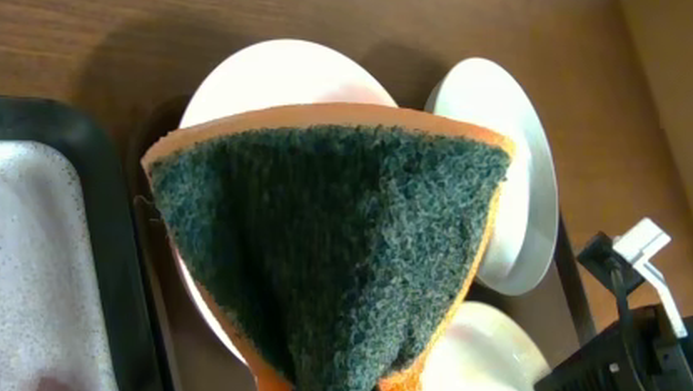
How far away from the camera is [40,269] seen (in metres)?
0.201

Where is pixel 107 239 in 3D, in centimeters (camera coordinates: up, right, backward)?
(-1.8, -9.7, -21.9)

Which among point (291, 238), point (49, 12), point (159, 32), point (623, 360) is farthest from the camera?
point (623, 360)

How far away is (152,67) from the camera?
27.8cm

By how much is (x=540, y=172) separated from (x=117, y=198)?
0.384 metres

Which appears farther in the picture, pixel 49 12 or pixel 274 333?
pixel 49 12

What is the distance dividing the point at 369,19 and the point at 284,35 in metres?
0.097

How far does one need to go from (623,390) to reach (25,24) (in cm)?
40.6

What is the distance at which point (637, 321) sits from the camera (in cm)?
36.2

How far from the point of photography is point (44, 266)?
203mm

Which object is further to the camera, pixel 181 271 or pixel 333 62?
pixel 333 62

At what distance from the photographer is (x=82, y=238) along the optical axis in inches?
8.47

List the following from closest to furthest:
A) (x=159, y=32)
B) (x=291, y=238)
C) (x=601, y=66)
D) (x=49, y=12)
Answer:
(x=291, y=238)
(x=49, y=12)
(x=159, y=32)
(x=601, y=66)

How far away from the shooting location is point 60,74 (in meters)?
0.245

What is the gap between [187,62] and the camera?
29.4 cm

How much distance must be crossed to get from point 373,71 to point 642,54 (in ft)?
2.506

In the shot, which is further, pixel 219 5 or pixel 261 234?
pixel 219 5

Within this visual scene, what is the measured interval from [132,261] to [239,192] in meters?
0.162

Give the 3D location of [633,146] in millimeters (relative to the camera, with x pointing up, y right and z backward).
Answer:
(70, 411, -780)

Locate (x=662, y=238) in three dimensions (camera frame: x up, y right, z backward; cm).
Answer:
(-2.9, 21.5, -36.9)

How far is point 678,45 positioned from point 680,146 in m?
0.170

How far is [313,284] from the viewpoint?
3.08 inches

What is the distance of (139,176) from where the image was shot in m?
0.251
